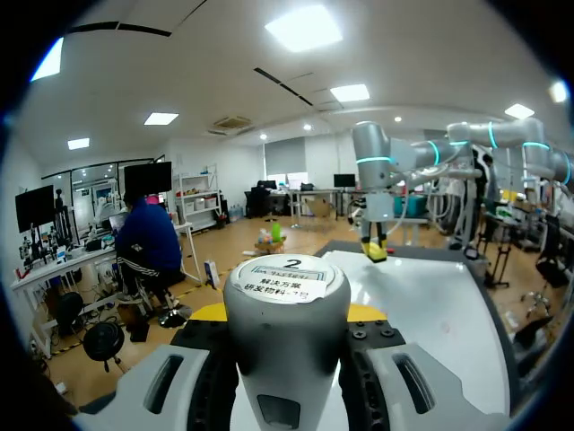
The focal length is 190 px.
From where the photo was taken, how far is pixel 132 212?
106.4cm

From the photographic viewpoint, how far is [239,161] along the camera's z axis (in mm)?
5448

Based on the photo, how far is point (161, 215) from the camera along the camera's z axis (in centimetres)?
126.1

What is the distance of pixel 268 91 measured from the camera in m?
2.57

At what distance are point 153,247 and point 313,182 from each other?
491.9 cm

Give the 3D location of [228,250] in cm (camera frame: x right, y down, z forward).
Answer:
(-110.6, 48.2, 316.5)

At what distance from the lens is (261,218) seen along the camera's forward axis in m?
5.59

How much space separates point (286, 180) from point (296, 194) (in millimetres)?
691

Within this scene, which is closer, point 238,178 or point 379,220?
point 379,220

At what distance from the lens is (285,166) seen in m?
5.69

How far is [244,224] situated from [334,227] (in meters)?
2.36

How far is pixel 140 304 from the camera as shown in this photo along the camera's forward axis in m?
1.23

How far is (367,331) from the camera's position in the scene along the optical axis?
2.72 inches

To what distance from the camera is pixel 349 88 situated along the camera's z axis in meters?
2.44

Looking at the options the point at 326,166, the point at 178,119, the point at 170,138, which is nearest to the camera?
the point at 178,119

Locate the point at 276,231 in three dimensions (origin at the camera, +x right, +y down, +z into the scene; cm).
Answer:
(-23.4, 13.7, 295.1)

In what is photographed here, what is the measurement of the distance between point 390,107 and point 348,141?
193.3 cm

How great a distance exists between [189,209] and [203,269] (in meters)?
2.38

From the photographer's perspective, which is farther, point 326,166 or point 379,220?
point 326,166

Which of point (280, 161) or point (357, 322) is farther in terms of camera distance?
point (280, 161)

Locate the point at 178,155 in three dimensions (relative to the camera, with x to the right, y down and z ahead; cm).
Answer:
(-287.7, -168.7, 397.8)

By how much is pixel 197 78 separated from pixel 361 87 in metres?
2.50

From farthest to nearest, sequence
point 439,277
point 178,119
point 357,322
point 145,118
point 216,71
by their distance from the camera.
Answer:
point 178,119, point 145,118, point 216,71, point 439,277, point 357,322
